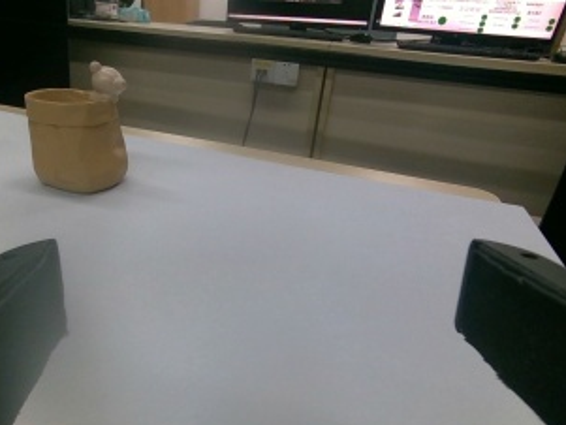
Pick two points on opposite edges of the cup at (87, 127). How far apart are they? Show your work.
Actual size ≈ 7.7 cm
Opposite edges: (29, 129), (121, 127)
Size in pixels = sqrt((121 - 29)^2 + (129 - 127)^2) = 92 px
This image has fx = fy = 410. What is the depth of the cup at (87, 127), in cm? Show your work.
Distance = focal length * actual size / size in pixels = 410 * 7.7 / 92 = 34.3 cm
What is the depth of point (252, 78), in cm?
148.9
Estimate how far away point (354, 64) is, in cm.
135.2
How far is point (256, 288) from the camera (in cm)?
25.4
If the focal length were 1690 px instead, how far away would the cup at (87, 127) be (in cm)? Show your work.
Distance = focal length * actual size / size in pixels = 1690 * 7.7 / 92 = 141.4 cm
